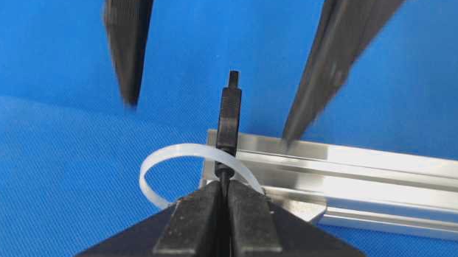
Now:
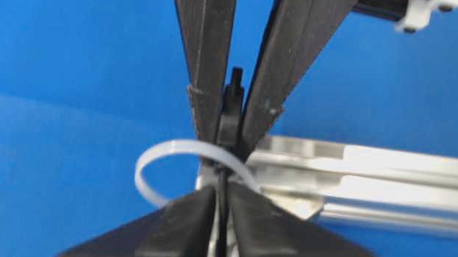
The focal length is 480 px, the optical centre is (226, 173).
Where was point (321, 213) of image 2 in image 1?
[325, 215]
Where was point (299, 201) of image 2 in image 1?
[302, 203]
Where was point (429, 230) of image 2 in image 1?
[429, 235]
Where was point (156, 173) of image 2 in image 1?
[159, 178]
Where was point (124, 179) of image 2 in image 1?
[127, 184]
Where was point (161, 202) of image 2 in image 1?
[164, 204]
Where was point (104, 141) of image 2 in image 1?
[107, 147]
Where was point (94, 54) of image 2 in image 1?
[97, 61]
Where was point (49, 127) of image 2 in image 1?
[54, 132]
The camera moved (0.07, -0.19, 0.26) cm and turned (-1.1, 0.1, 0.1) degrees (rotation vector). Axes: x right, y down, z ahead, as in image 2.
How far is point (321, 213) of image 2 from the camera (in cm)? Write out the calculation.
Match in image 1: (325, 215)
Lens distortion: small
Corrected for the turn = (325, 215) rotated by (1.1, -0.1, -0.1) degrees = (324, 206)
Parallax in y = 206 − 213 = -7 px, too small to triangulate
Depth ≈ 22.0 cm
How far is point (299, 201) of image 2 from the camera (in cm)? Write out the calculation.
Match in image 1: (302, 203)
Lens distortion: small
Corrected for the turn = (302, 203) rotated by (1.1, -0.1, -0.1) degrees = (301, 194)
Parallax in y = 194 − 201 = -7 px, too small to triangulate
Depth ≈ 20.8 cm
